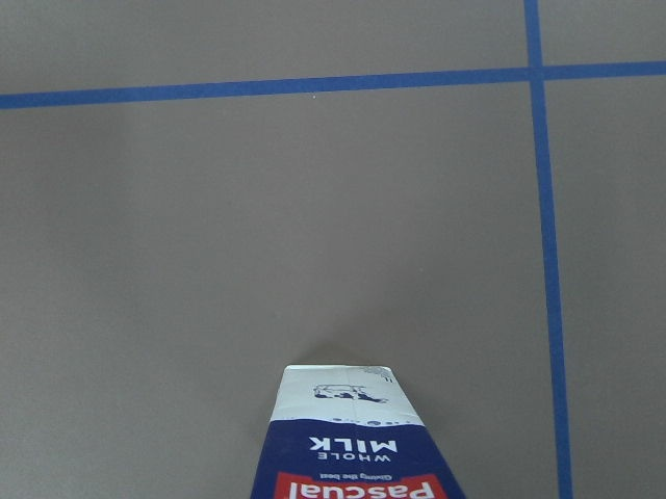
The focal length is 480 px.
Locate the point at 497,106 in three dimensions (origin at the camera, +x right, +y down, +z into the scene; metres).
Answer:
(0.116, -0.103, 0.341)

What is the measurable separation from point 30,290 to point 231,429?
0.552ft

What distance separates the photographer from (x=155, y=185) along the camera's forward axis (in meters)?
0.334

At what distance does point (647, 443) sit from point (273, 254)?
299mm

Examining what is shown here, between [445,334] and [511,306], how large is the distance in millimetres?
50

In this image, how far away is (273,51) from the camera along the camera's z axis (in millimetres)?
336

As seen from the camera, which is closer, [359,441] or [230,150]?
[359,441]

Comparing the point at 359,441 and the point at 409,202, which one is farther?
the point at 409,202

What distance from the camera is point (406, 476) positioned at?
18.3cm

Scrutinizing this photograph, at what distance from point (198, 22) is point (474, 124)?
20.5 cm

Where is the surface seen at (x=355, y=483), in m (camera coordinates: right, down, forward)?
(0.008, 0.085, 0.178)

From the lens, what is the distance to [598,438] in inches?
13.48

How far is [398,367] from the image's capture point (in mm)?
339

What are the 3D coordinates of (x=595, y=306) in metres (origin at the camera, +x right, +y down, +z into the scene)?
(0.186, 0.038, 0.342)

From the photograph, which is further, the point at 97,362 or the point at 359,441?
the point at 97,362

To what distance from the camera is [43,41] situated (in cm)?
33.2

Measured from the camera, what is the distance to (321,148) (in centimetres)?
33.7

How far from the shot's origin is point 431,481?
0.179 metres

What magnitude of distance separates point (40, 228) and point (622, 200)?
40.8cm

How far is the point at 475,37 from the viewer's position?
340 mm

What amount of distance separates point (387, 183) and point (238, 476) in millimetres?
229
